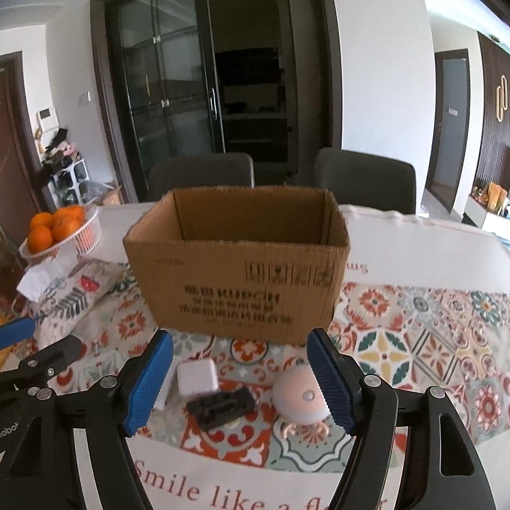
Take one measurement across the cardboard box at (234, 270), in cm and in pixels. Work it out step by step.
Real span ≈ 20.0 cm
Edges: (231, 337), (239, 187)
Span in the image = √((239 − 231)² + (337 − 187)²) = 150 px
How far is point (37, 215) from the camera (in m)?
0.491
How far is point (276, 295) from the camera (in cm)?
23.4
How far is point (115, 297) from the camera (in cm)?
39.1
